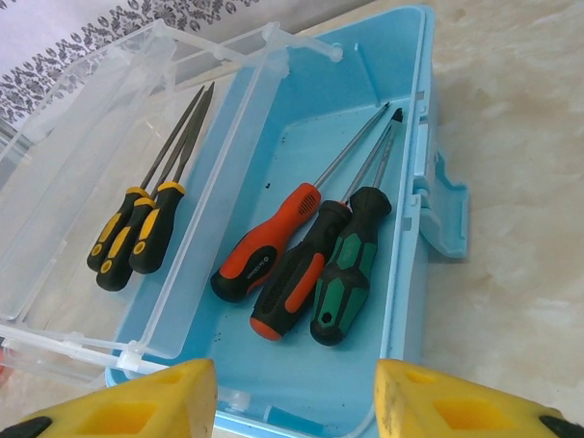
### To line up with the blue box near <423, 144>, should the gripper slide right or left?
Right.

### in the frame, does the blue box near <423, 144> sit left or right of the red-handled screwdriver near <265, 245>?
Right.

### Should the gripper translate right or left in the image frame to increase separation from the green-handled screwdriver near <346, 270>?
Left.

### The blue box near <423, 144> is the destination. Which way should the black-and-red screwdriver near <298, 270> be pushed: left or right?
Right.

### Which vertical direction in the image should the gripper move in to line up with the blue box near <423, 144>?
Up.

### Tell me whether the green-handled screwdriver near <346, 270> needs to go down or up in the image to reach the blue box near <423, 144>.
Up.

